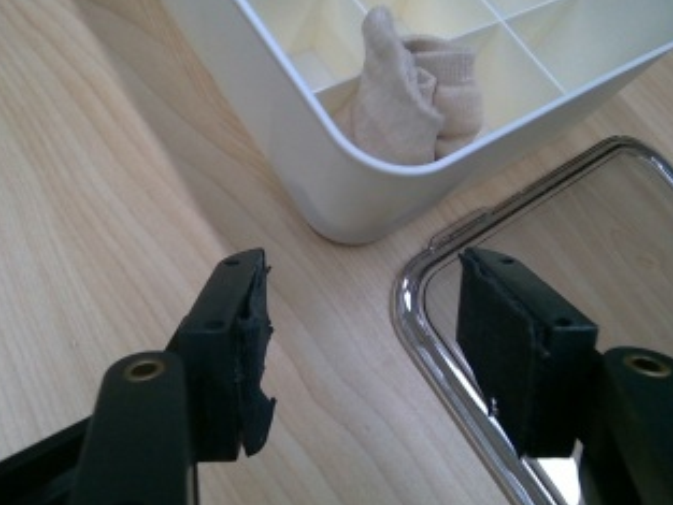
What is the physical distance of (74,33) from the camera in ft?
0.753

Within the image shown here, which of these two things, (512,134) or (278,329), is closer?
(512,134)

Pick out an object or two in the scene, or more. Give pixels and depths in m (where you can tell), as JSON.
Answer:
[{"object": "beige rolled cloth", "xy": [411, 91], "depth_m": 0.165}, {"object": "clear lid", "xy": [624, 261]}]

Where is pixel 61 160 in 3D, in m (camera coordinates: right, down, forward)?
(-0.123, -0.041, 0.204)

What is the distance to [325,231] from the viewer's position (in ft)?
0.671

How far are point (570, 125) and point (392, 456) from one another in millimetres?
187

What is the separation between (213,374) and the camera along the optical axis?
72 mm

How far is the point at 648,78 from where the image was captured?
1.027 feet

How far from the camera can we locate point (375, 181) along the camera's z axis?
0.500 feet

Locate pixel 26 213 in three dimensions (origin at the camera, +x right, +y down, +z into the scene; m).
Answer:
(-0.130, -0.016, 0.192)

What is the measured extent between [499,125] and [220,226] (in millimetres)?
158

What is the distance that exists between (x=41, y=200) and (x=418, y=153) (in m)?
0.158

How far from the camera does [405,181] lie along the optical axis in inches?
5.97

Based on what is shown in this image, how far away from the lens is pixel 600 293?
0.238 metres

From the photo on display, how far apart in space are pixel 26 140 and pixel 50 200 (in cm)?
3.3

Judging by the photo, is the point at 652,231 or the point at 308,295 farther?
the point at 652,231

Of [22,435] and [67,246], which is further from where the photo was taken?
[67,246]

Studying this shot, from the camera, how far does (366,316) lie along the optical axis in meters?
0.207
